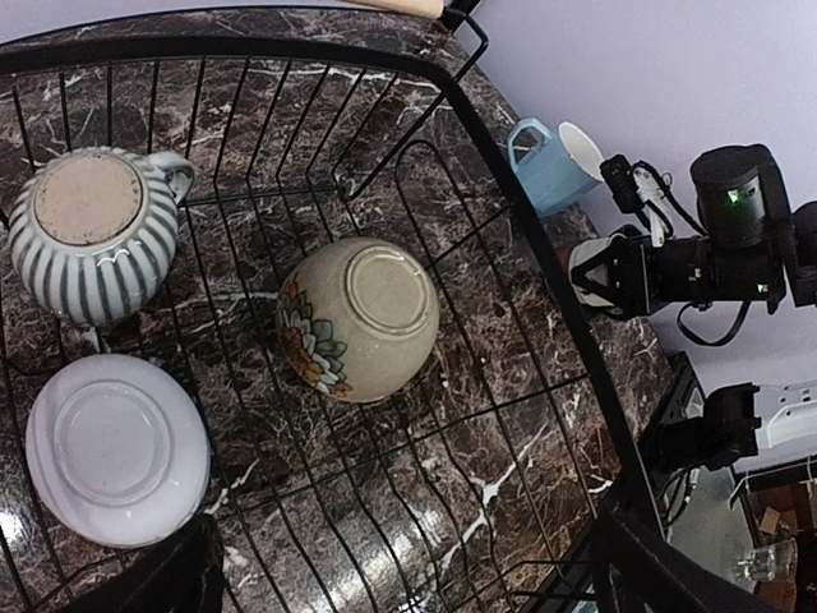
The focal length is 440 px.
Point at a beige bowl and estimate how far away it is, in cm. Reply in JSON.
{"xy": [359, 309], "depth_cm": 25.0}
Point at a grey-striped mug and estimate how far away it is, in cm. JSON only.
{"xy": [92, 222], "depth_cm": 17.2}
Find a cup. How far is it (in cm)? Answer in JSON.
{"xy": [557, 171], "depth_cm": 43.6}
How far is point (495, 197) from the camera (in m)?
0.50
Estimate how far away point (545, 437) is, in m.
0.40
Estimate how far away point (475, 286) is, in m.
0.43
